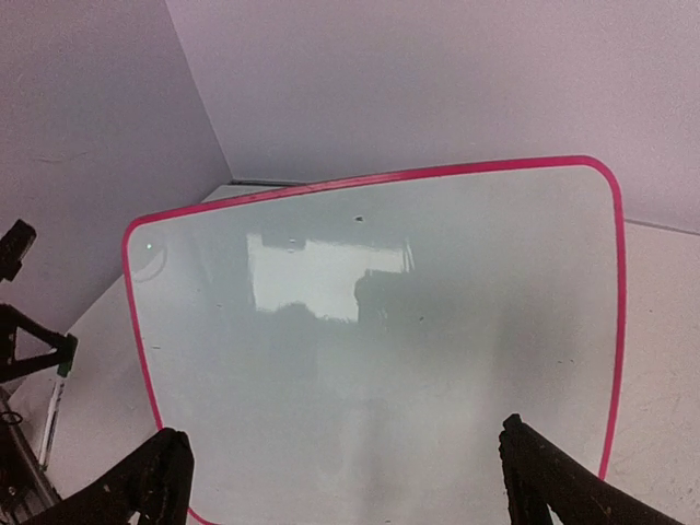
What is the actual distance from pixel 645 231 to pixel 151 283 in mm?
640

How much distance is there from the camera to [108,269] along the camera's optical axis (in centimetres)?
69.4

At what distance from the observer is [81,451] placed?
38.6 centimetres

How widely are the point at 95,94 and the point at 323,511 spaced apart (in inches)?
30.74

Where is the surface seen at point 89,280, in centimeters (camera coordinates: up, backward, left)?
(-3.6, -65.5, 52.0)

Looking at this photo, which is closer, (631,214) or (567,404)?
(567,404)

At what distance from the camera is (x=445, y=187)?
20.3 cm

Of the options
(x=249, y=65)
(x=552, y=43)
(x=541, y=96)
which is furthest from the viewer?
(x=249, y=65)

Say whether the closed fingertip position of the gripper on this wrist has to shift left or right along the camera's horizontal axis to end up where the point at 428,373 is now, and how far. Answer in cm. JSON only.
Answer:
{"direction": "right", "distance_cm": 5.0}

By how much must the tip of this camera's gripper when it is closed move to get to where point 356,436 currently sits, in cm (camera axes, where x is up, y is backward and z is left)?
(-6.4, -13.9, -0.7)

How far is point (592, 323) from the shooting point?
0.19 metres

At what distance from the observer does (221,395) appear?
9.91 inches

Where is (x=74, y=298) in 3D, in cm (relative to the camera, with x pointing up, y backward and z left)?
(-7.1, -63.1, 54.2)

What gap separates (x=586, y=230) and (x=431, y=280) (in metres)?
0.10

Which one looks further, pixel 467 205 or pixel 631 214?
pixel 631 214

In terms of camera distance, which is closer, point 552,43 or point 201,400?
point 201,400

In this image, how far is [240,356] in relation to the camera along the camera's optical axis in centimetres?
24.3

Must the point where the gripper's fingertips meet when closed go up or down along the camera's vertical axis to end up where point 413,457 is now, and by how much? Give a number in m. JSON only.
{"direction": "down", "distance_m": 0.079}

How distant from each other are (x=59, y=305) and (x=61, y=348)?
1.464ft

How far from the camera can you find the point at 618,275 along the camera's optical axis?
7.34 inches

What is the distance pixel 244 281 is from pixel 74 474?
1.362ft

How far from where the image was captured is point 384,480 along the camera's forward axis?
23.3cm

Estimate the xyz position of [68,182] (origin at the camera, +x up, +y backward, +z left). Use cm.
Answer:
(15.6, -58.1, 52.6)

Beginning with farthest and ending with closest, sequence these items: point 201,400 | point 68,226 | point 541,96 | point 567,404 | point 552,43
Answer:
1. point 68,226
2. point 541,96
3. point 552,43
4. point 201,400
5. point 567,404

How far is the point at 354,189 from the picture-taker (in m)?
0.21

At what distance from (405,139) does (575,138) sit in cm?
29.4

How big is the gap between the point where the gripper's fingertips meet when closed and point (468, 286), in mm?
138
